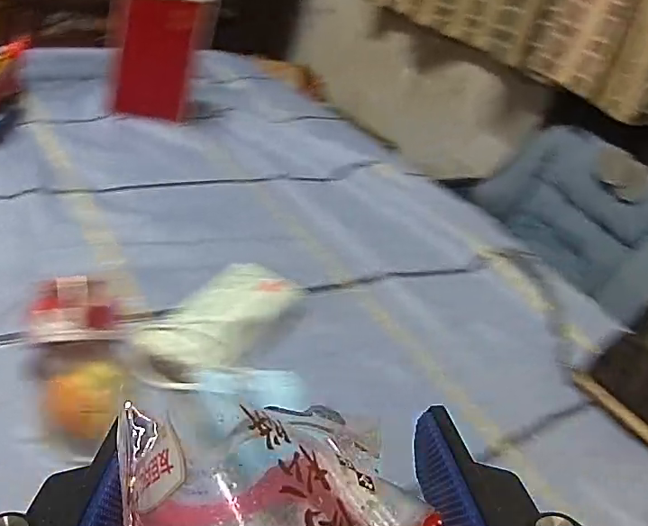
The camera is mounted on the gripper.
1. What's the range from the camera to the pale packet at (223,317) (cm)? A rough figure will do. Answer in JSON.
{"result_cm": 28}
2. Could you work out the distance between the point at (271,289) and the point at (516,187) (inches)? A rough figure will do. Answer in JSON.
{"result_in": 35}
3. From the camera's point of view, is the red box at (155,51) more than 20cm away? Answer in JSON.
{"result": true}
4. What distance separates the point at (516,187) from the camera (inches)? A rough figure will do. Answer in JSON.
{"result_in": 43}
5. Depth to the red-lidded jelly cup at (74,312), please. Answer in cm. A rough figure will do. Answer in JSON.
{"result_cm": 23}
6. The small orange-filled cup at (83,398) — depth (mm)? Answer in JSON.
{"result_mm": 209}
